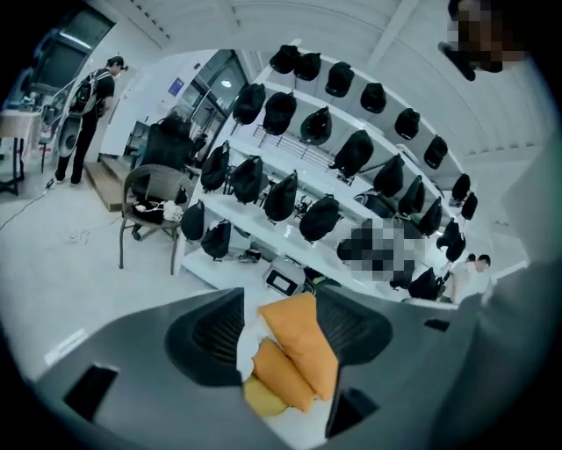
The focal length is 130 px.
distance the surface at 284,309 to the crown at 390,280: no crown visible
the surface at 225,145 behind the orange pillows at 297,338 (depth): 0.124 m
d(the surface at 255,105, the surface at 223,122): 5.187 m
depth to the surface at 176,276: 0.776 m
